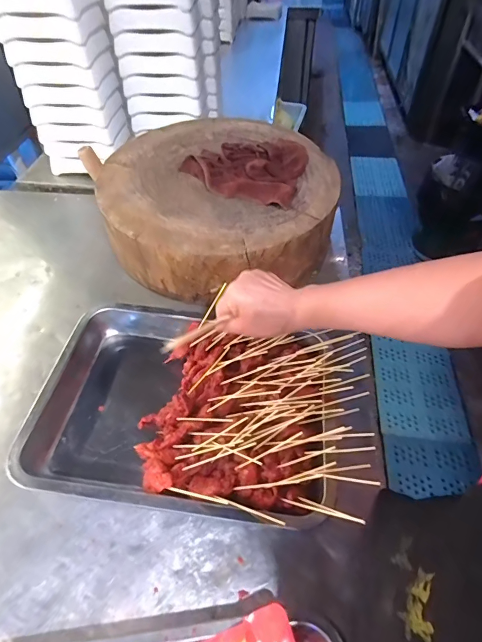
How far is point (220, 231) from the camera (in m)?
0.61
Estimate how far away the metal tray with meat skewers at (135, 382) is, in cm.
48.0
